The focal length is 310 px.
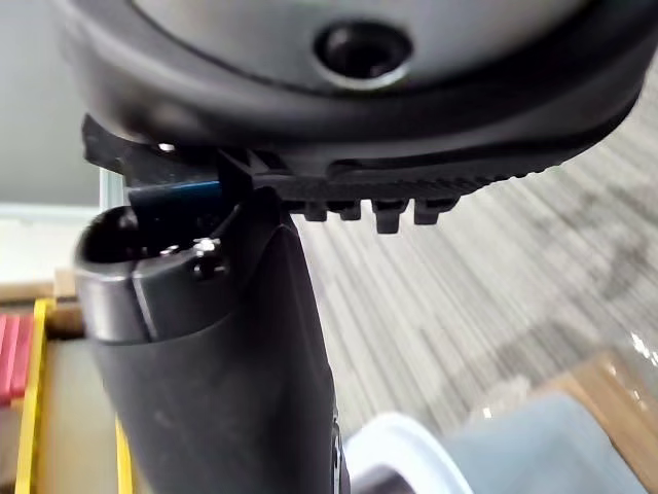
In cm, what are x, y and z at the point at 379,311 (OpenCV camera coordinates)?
(14.7, 18.9, 100.9)

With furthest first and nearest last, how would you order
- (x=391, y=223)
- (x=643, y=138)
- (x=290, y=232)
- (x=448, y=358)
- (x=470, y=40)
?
1. (x=448, y=358)
2. (x=643, y=138)
3. (x=391, y=223)
4. (x=290, y=232)
5. (x=470, y=40)

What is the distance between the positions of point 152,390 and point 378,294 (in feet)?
3.20

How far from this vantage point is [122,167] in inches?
2.41

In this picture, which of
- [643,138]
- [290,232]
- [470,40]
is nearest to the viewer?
[470,40]

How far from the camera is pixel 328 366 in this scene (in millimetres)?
89

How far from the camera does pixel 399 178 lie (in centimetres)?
7.3

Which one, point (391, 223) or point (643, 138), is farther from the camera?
point (643, 138)

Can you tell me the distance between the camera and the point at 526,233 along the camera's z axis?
661 millimetres

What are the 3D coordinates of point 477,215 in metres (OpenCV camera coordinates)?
(0.343, -0.090, 0.745)

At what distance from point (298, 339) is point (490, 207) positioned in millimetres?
758

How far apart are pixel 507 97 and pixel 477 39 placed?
1.1cm

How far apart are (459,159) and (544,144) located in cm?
1.6

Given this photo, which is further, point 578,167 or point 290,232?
point 578,167

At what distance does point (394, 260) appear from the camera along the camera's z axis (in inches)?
37.46

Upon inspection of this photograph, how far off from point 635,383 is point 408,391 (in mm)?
536

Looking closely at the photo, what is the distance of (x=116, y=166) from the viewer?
0.209ft

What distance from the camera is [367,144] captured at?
0.06 meters

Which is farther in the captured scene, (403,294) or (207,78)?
(403,294)

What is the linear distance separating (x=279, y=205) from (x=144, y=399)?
1.78 inches

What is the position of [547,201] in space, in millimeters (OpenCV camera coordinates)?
(430, -105, 627)

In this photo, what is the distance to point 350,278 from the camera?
1120 mm

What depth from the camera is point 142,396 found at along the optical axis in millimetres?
54
